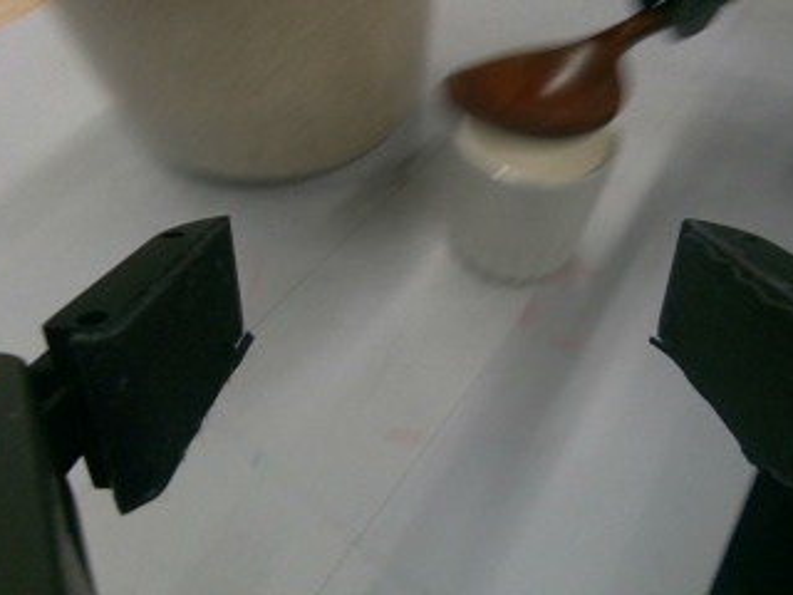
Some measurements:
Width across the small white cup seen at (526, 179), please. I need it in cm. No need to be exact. 6cm
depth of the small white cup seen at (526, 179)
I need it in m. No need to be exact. 0.20m
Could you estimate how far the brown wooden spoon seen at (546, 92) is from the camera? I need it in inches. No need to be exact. 7in
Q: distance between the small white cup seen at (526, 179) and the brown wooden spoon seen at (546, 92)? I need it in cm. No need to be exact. 3cm
